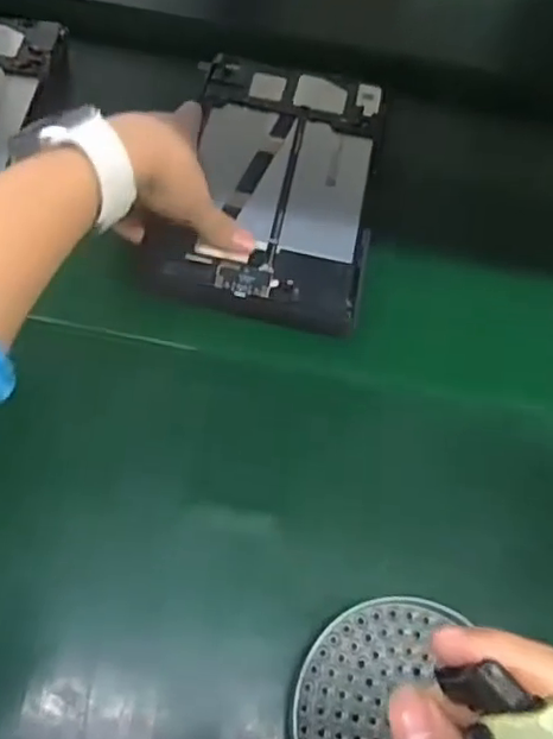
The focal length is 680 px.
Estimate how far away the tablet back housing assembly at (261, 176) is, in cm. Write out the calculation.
Edge pixels: (288, 70), (240, 316)
Physical span ≈ 18.9 cm
Span in pixels = √((288 − 240)² + (316 − 70)²) = 251 px
Distance from the camera = focal length × physical span ÷ span in pixels = 680 × 18.9 ÷ 251 = 51.2 cm
